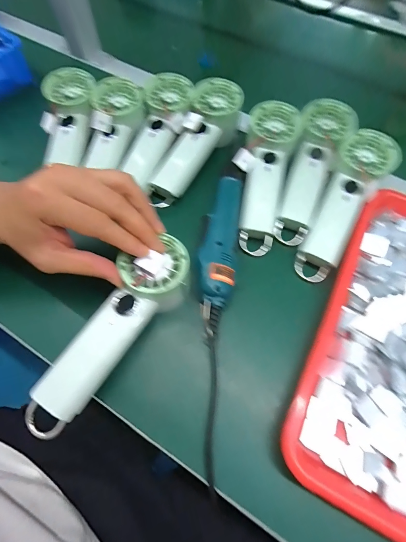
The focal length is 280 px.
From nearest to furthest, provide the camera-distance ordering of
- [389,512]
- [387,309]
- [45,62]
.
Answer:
[389,512] < [387,309] < [45,62]

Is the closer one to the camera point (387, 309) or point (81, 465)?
point (387, 309)

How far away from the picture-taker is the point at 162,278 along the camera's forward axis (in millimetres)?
263

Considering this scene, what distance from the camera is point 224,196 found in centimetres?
33.3

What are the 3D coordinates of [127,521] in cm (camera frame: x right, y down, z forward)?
(-8.9, 29.5, 34.4)

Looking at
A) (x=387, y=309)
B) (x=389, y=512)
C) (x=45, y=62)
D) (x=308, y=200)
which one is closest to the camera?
(x=389, y=512)

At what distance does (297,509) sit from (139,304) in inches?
8.53

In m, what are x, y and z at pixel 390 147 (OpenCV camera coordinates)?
(0.222, -0.146, 0.327)

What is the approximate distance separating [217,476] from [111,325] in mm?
155

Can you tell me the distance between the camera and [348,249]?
1.018ft

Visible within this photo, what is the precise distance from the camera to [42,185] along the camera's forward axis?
0.210 m

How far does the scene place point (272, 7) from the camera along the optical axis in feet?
2.441

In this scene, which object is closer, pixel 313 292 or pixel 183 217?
pixel 313 292

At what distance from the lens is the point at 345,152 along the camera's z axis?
33.9cm

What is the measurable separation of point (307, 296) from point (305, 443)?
5.56 inches

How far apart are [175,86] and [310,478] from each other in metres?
0.455

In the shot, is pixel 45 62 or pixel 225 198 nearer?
pixel 225 198

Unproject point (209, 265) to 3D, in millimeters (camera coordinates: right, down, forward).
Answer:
(7, -6, 288)

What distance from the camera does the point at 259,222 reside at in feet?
1.087

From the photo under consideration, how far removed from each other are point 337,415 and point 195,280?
181 millimetres

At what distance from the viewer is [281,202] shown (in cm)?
34.1

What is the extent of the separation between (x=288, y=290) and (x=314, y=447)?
14.9cm

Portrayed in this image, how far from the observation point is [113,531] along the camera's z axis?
337 mm
